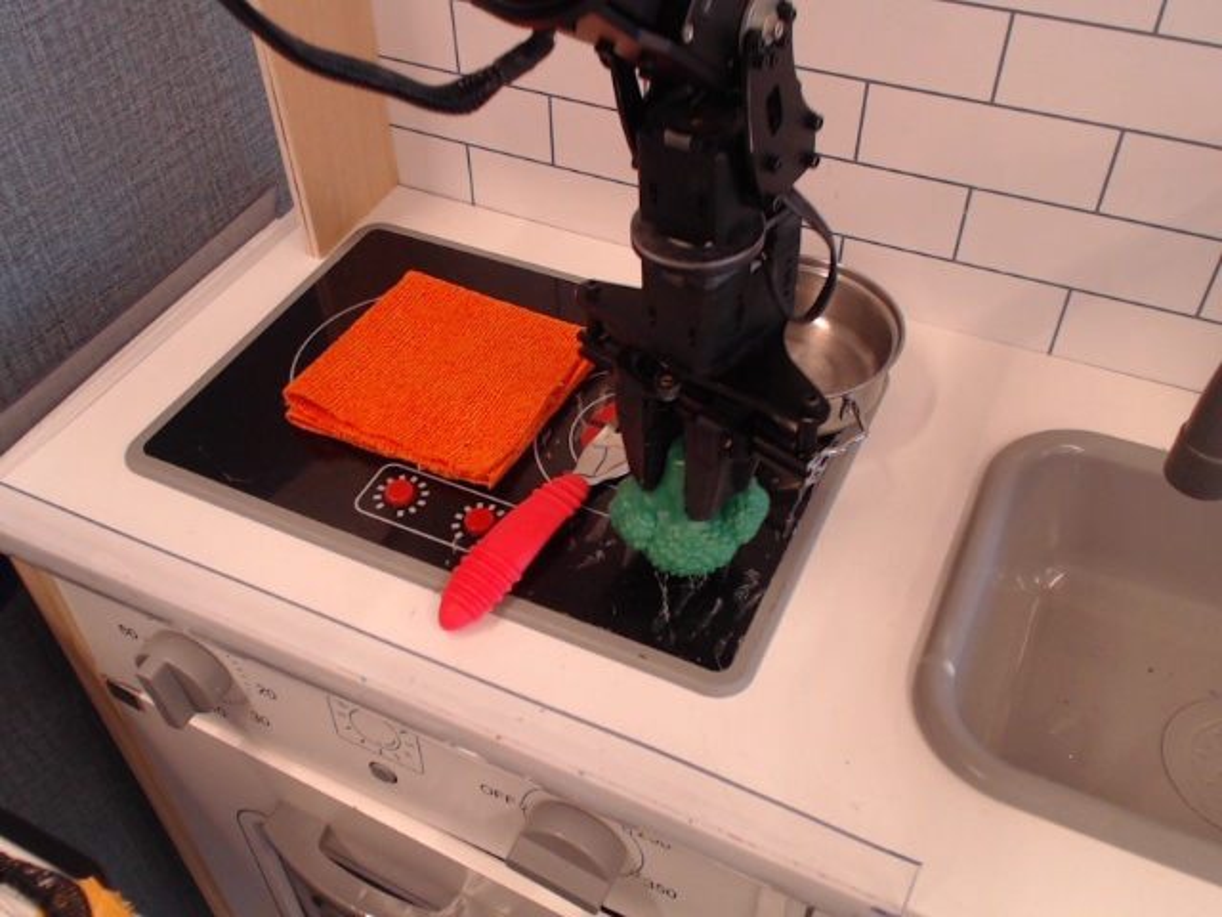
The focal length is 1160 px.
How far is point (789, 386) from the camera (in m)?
0.358
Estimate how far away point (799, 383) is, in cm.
35.9
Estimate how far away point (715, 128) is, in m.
0.315
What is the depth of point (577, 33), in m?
0.277
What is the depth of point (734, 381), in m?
0.361
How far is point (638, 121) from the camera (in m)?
0.320
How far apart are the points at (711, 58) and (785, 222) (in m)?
0.081
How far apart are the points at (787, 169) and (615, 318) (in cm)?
8.3
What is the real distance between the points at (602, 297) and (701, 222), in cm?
7.3
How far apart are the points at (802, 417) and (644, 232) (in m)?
0.073
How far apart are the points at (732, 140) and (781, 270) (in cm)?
6.4
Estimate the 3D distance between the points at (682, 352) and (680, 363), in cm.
0.5
